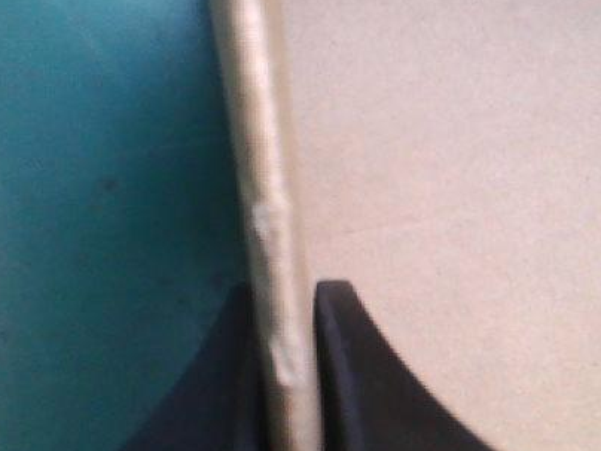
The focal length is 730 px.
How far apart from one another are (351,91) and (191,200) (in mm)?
39

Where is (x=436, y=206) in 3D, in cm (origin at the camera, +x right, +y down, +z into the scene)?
(2.8, -0.4, 15.5)

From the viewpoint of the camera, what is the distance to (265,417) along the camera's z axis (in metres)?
0.087

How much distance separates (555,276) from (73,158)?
104mm

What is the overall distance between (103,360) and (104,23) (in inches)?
2.69

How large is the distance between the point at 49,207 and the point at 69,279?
0.050 feet

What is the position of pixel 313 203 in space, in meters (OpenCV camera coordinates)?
(0.003, -0.005, 0.150)

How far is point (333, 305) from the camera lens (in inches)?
4.26

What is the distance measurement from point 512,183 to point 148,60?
7.9 cm

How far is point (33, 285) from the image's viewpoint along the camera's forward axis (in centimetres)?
14.8

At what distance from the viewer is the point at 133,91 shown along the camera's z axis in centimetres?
13.9

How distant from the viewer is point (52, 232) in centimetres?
14.5

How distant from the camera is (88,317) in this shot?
0.497 feet

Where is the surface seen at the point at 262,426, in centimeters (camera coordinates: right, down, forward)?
(-0.4, 2.2, 8.5)

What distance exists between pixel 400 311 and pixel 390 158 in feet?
0.108

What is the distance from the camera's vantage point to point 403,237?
15.5 centimetres

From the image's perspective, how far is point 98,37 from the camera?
0.444ft

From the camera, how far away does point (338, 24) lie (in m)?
0.142
